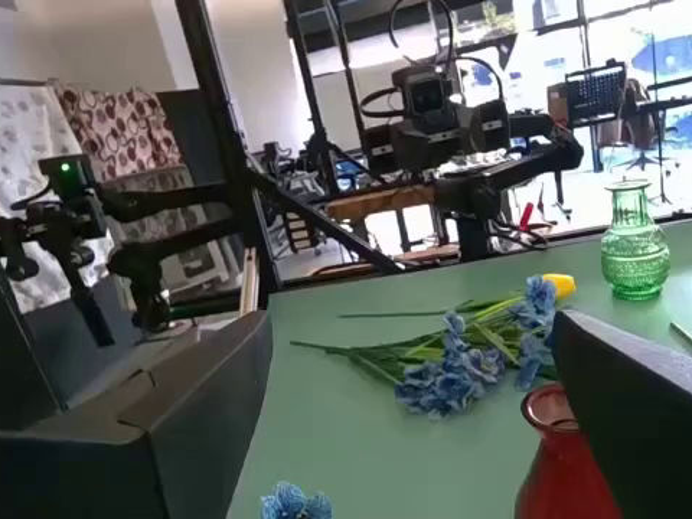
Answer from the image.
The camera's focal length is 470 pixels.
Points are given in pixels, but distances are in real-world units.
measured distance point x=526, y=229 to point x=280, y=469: 21 inches
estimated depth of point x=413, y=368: 17 inches
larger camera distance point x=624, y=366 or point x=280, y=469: point x=280, y=469
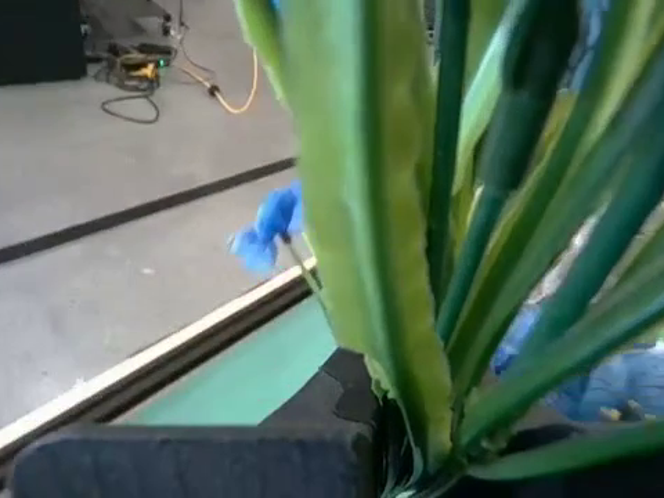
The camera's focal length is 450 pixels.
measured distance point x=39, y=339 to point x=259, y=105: 66 inches
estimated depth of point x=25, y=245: 61 inches
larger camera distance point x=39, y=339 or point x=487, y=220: point x=39, y=339
